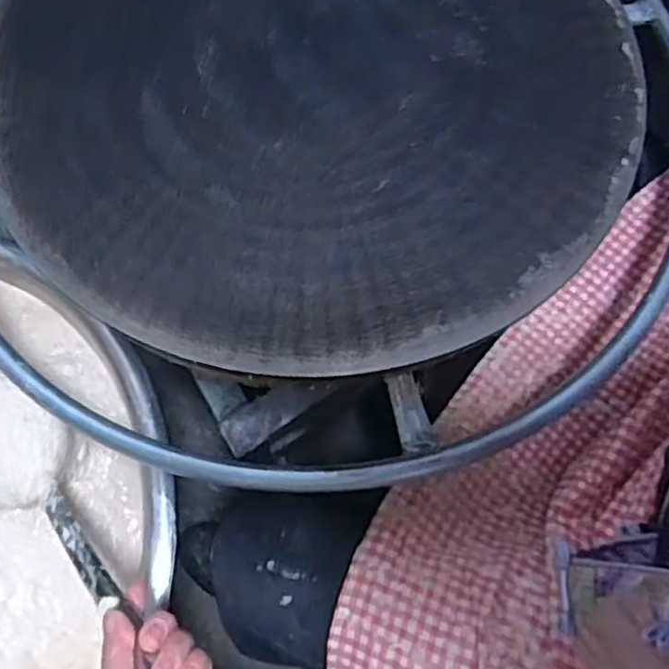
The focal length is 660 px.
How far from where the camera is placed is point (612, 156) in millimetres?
530

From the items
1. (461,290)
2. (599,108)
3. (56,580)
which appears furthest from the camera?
(56,580)

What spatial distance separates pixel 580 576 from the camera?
346mm

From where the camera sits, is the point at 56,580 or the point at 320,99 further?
the point at 56,580

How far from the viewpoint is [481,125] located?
20.86 inches

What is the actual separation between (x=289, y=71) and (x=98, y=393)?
1.182 ft

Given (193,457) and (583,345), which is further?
(583,345)

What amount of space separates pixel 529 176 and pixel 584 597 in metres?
0.308

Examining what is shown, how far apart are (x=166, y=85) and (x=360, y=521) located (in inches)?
15.14

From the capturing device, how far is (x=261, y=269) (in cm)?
48.7

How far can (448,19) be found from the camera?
1.820ft

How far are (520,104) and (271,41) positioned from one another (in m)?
0.222

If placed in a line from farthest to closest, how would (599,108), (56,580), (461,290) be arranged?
(56,580) > (599,108) > (461,290)

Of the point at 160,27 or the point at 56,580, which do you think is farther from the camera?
the point at 56,580

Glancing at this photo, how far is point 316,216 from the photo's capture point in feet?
1.644

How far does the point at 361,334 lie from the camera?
1.579 feet

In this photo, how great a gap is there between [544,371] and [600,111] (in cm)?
23.0

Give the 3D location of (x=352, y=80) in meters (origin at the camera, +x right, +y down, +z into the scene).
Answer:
(0.015, -0.221, 0.537)

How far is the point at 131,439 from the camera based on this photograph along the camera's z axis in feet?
1.630

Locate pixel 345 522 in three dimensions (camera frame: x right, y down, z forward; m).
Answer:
(0.006, 0.133, 0.538)

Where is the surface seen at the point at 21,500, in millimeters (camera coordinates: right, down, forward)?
(-268, 133, 586)

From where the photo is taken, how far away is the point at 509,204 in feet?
1.685

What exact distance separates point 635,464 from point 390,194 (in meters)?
0.274
